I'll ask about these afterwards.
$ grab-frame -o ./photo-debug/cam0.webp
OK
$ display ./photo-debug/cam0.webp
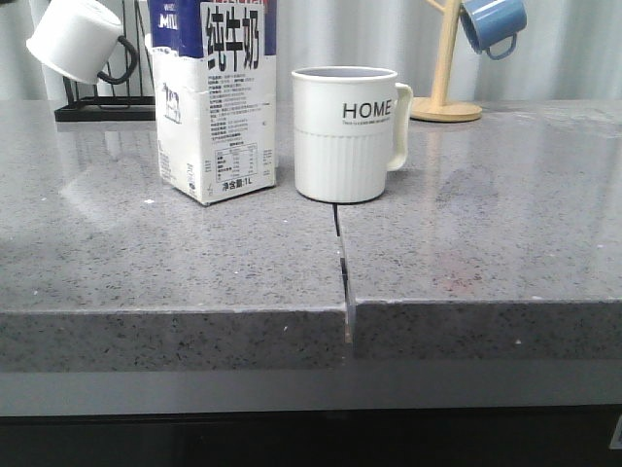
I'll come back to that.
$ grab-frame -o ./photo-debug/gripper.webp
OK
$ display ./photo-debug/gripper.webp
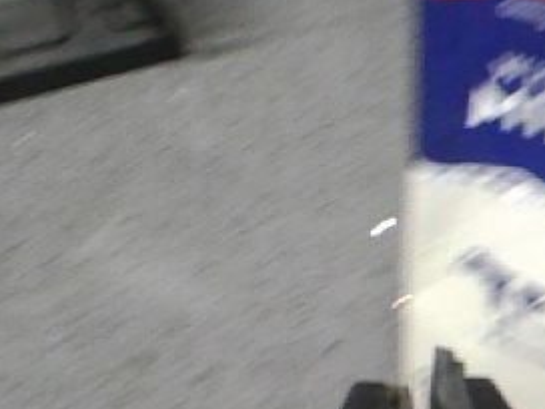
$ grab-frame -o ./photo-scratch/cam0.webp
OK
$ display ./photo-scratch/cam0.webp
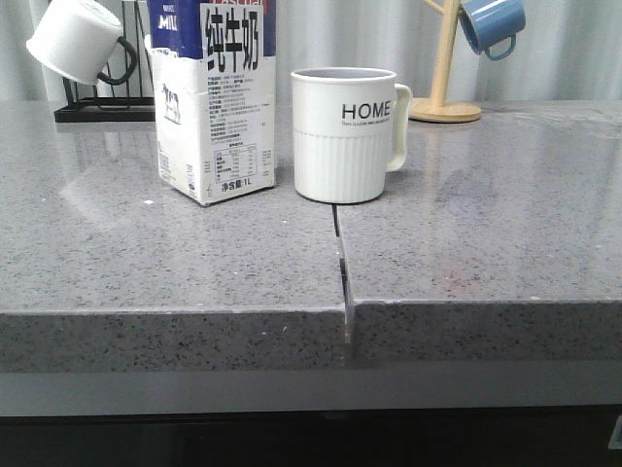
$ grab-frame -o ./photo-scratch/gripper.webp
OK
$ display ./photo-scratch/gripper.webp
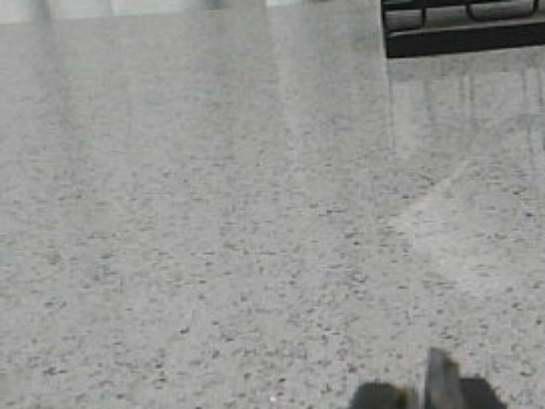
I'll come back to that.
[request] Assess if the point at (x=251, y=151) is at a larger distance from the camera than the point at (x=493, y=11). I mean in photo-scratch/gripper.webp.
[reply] No.
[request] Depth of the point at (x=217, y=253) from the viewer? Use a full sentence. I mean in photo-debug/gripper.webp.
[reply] The depth at the point at (x=217, y=253) is 39.1 cm.
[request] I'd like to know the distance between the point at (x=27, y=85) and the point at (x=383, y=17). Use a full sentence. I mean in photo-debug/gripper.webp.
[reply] The distance separating the point at (x=27, y=85) and the point at (x=383, y=17) is roughly 18.7 cm.
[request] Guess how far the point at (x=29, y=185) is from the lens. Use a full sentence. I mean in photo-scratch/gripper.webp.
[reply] The camera sees the point at (x=29, y=185) at a depth of 46.3 cm.
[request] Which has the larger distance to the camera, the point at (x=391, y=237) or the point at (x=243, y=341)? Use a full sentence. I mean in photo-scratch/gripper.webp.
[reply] Between the point at (x=243, y=341) and the point at (x=391, y=237), the one that lies farther from the camera is the point at (x=391, y=237).
